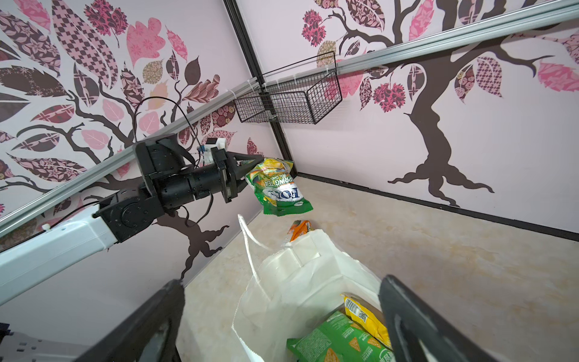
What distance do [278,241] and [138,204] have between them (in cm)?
47.9

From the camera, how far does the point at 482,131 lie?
474mm

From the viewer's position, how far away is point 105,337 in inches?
2.47

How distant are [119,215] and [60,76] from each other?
0.451 m

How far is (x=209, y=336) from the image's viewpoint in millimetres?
533

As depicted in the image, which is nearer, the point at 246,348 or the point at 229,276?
the point at 246,348

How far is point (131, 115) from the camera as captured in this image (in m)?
0.598

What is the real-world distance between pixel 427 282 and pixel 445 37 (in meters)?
0.483

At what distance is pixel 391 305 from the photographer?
86 mm

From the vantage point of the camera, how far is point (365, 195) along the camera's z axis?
73.3 centimetres

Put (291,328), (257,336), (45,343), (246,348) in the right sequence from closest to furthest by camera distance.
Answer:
1. (246,348)
2. (257,336)
3. (291,328)
4. (45,343)

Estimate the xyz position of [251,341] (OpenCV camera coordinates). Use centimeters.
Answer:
(-4.1, 21.6, 27.4)

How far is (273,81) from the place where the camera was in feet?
2.585

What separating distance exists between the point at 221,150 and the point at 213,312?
1.510 ft

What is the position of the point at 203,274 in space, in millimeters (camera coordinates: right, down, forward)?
(-274, 338, 713)

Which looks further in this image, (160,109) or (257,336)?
(160,109)

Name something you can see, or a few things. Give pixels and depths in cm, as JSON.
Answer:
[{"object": "green packet", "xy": [335, 341], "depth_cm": 33.6}, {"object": "yellow packet", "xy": [363, 313], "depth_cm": 36.6}, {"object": "bag", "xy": [298, 282], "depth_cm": 36.6}, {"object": "green-yellow packet", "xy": [279, 188], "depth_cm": 40.5}]

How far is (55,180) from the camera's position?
1.692 feet
